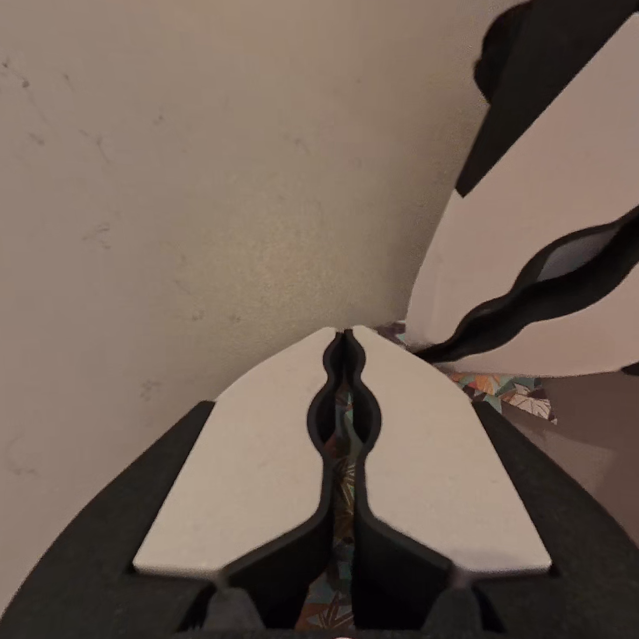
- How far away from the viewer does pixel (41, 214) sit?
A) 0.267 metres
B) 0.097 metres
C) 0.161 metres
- C)
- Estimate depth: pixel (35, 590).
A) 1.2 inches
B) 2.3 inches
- B)
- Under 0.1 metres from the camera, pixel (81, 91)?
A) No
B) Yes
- A)
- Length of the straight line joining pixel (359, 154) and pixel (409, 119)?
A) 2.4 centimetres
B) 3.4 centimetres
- A)
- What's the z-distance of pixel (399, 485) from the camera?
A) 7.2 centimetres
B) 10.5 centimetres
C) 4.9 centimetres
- A)
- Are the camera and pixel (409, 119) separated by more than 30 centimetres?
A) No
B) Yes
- A)
